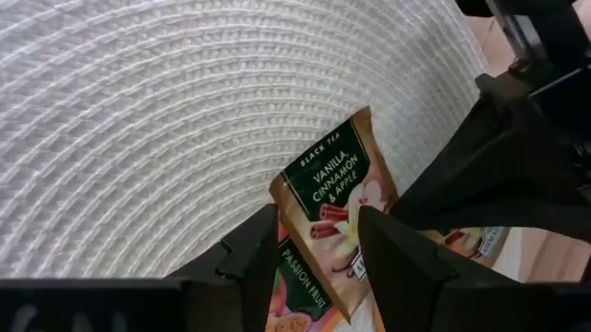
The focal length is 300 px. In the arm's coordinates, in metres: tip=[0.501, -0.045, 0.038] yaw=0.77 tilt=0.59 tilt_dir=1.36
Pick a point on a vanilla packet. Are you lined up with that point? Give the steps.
Vanilla packet: at (333, 184)
Going straight down, the gripper lands at: (300, 212)
Error right in the picture: about 0.016 m
Error up in the picture: about 0.011 m
Picture right, in the arm's axes = (cos(yaw), sin(yaw)) = (cos(0.77), sin(0.77)) = (0.718, 0.696)
Picture up, in the arm's axes = (-sin(yaw), cos(yaw)) = (-0.696, 0.718)
Move = error right * picture right + error up * picture up = 0.016 * (0.718, 0.696) + 0.011 * (-0.696, 0.718) = (0.004, 0.019) m
New position = tip + move = (0.501, -0.045) + (0.004, 0.019) = (0.505, -0.026) m
Distance to move = sqrt(0.004^2 + 0.019^2) = 0.019 m
Lined up (within 0.02 m)? 0.019 < 0.02, so yes
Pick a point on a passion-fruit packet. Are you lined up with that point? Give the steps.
Passion-fruit packet: at (295, 294)
Going straight down, the gripper lands at: (300, 212)
Error right in the picture: about -0.002 m
Error up in the picture: about -0.035 m
Picture right, in the arm's axes = (cos(yaw), sin(yaw)) = (cos(0.77), sin(0.77)) = (0.718, 0.696)
Picture up, in the arm's axes = (-sin(yaw), cos(yaw)) = (-0.696, 0.718)
Move = error right * picture right + error up * picture up = -0.002 * (0.718, 0.696) + (-0.035) * (-0.696, 0.718) = (0.023, -0.027) m
New position = tip + move = (0.501, -0.045) + (0.023, -0.027) = (0.524, -0.072) m
Distance to move = sqrt(0.023^2 + (-0.027)^2) = 0.035 m
Lined up (within 0.02 m)? 0.035 >= 0.02, so no
